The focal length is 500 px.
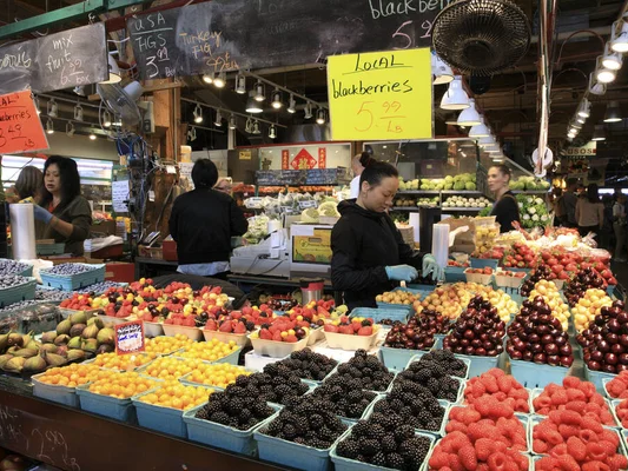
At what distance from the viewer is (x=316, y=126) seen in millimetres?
15555

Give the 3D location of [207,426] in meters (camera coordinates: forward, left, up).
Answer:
(1.68, 0.36, -0.64)

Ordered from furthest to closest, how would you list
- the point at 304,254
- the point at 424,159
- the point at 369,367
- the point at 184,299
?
the point at 424,159, the point at 304,254, the point at 184,299, the point at 369,367

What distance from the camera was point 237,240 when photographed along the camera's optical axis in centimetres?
566

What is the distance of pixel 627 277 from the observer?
38.3ft

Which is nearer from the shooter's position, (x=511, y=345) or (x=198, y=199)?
(x=511, y=345)

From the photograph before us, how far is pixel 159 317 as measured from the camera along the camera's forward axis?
290 centimetres

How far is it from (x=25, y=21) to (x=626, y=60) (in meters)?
10.5

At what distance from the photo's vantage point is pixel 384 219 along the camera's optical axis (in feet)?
12.1

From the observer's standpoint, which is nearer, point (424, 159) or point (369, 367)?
point (369, 367)

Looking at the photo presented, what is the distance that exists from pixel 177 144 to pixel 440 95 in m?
7.19

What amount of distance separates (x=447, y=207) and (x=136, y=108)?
250 inches

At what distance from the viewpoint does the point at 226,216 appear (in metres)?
4.76

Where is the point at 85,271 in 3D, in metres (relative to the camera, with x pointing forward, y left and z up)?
(3.78, 1.72, -0.27)

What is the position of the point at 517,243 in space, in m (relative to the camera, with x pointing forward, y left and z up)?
(4.44, -1.80, -0.07)

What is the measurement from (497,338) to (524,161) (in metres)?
18.8

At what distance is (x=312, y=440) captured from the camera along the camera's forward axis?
152cm

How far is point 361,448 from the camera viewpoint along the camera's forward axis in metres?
1.46

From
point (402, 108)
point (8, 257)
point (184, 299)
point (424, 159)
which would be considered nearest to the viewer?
point (402, 108)

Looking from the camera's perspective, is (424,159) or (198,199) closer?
(198,199)

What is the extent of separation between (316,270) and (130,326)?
9.38 feet

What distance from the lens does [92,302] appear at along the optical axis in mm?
3132

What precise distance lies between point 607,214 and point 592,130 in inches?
242
